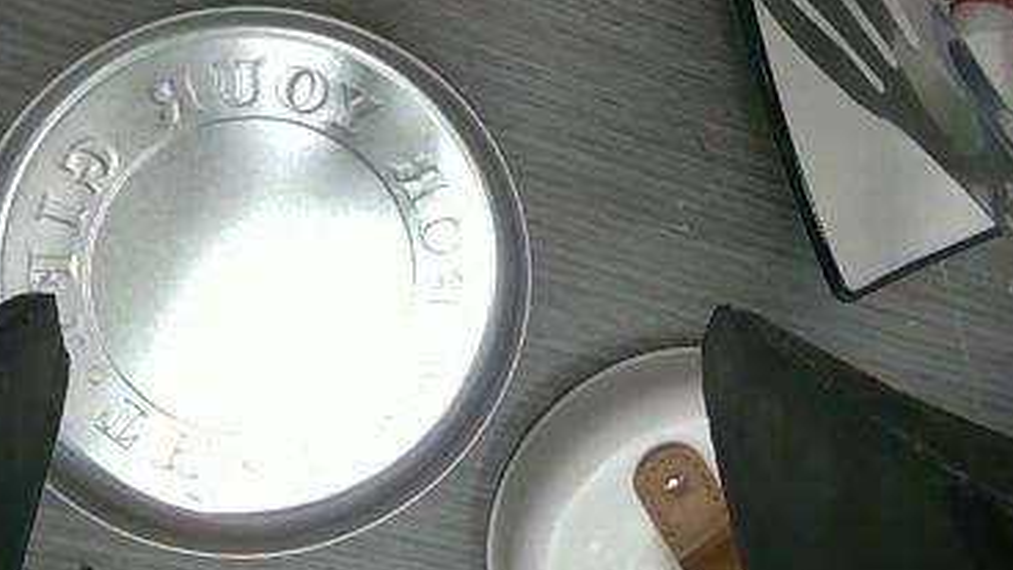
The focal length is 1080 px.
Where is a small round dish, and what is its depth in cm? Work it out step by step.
Location: (265, 216)
Edges: (126, 37), (379, 520)
Span in pixels = sqrt((379 - 126)^2 + (520 - 37)^2) = 545 px
Actual span: about 14.1 cm
Distance = focal length * actual span / span in pixels = 1080 * 14.1 / 545 = 27.9 cm
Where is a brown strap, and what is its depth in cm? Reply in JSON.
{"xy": [681, 497], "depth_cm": 27.5}
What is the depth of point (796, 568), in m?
0.115
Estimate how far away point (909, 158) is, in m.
0.279
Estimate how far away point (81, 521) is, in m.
0.278
